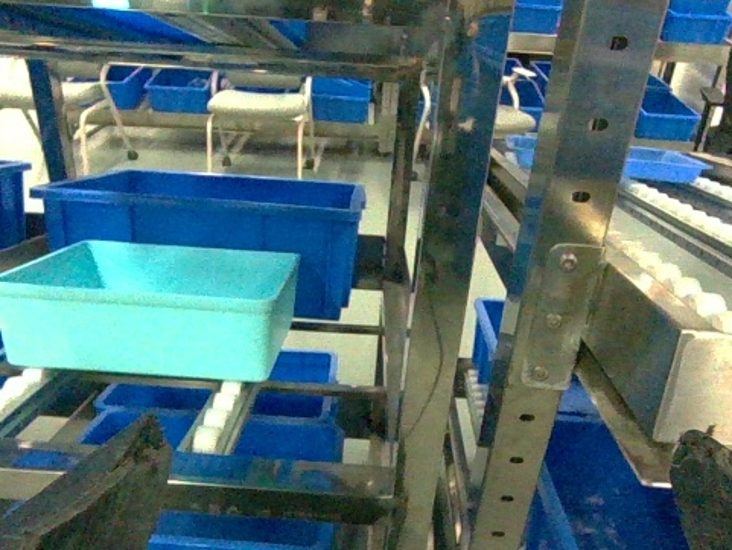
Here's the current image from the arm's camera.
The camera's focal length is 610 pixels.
Hey, which is nearer the camera, the surface at column 50, row 509 or the surface at column 248, row 375? surface at column 50, row 509
Is it the surface at column 46, row 95 or the surface at column 35, row 332 that's closer to the camera? surface at column 35, row 332
How far is the surface at column 302, row 221 from me, looking through this camera? (in cm) Just the number. 88.0
From where the camera stands, is the surface at column 283, row 549 or the surface at column 414, row 383 closer? surface at column 414, row 383
